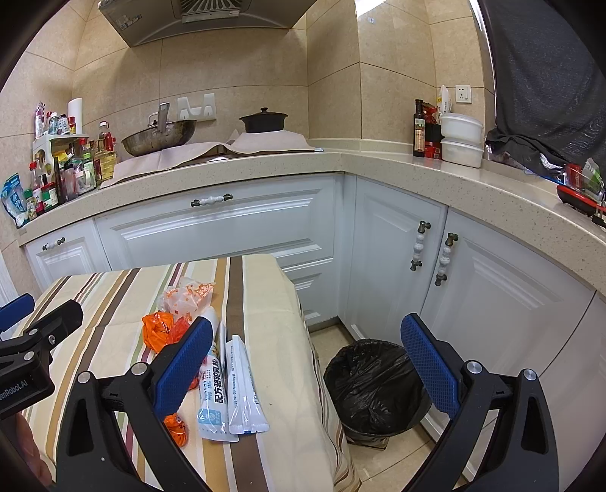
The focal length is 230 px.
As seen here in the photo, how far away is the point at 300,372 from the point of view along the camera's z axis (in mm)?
270

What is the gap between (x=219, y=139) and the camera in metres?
0.997

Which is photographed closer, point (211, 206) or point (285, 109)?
point (211, 206)

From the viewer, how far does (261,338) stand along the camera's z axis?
319 mm

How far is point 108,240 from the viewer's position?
1.693 feet

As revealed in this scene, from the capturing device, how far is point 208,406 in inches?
7.68

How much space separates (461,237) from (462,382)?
1.345ft

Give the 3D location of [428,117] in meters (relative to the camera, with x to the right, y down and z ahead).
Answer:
(0.480, -0.539, 0.704)

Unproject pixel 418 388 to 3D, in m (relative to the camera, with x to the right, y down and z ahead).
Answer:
(0.281, 0.335, 0.461)

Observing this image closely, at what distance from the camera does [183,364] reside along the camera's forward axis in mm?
77

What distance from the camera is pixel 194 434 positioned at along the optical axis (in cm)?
17.8

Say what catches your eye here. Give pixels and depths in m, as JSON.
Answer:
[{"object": "black liner", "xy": [375, 382], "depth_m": 0.530}, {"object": "sachets", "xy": [235, 386], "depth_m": 0.224}, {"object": "stone counter", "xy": [474, 189], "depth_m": 0.301}]

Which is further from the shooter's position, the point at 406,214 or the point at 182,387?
the point at 406,214

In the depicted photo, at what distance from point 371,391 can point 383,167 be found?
1.874ft

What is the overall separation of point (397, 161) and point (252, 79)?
93.9 centimetres

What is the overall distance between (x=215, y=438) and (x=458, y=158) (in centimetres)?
98.0

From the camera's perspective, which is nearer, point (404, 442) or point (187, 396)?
point (187, 396)

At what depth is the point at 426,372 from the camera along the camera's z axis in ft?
0.257
